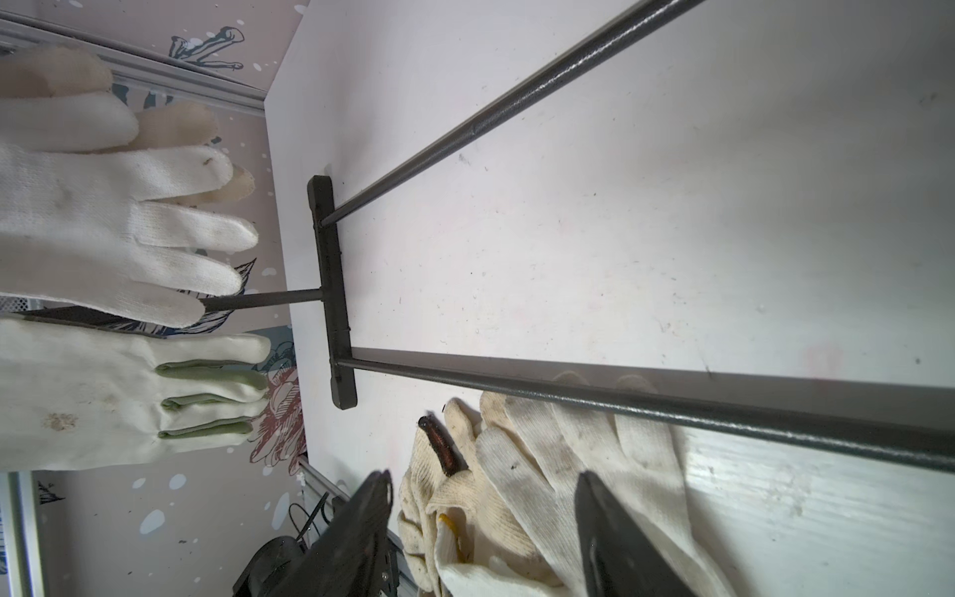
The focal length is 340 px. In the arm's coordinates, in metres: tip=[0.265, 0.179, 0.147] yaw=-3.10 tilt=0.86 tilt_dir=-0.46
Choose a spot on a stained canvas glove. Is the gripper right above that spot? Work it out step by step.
Stained canvas glove: at (104, 396)
Where the gripper would land: (654, 376)
Gap right in the image: about -0.299 m
Gap up in the image: about -0.036 m
Image right, in the arm's axes = (cos(yaw), sin(yaw)) = (cos(-3.10), sin(-3.10)) = (-0.999, -0.042)
Image up, in the arm's axes = (-sin(yaw), cos(yaw)) = (0.042, -0.999)
Move = gap right * image right + gap up * image up = -0.299 * (-0.999, -0.042) + (-0.036) * (0.042, -0.999) = (0.297, 0.049) m
New position = tip + move = (0.265, 0.179) + (0.297, 0.049) = (0.562, 0.228) m
Distance to move = sqrt(0.297^2 + 0.049^2) = 0.301 m
Lined up (within 0.02 m)? 0.301 >= 0.02, so no
